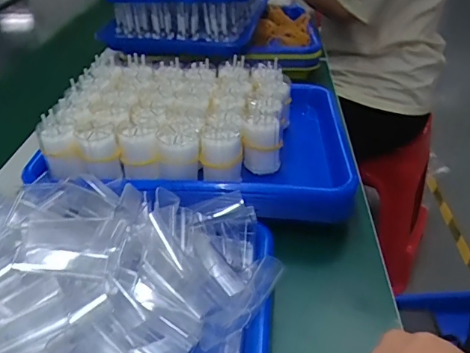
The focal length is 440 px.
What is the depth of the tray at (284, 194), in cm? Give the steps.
Opposite edges: (31, 158), (359, 183)
Real size ≈ 38.6 cm
Size in pixels = √((359 - 31)² + (183 - 158)²) = 329 px
Depth = focal length × real size / size in pixels = 440 × 38.6 / 329 = 51.6 cm
